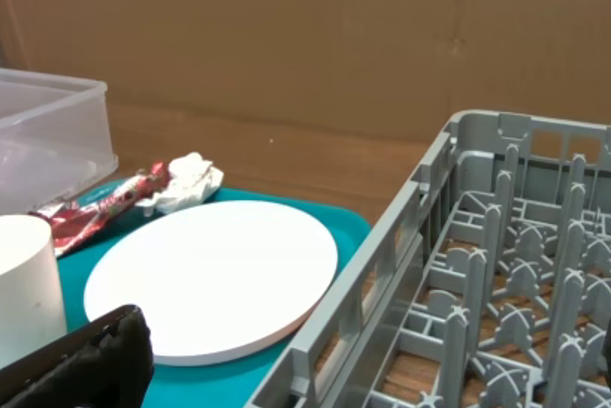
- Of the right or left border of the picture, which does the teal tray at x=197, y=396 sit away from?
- right
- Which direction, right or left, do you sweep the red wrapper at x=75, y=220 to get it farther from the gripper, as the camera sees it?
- left
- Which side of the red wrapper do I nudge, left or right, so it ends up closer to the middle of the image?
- left
